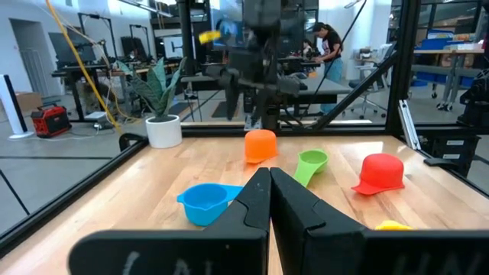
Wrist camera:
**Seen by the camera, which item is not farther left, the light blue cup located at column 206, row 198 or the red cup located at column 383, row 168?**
the red cup

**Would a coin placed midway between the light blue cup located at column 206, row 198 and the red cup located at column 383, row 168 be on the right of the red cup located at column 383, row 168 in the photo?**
no

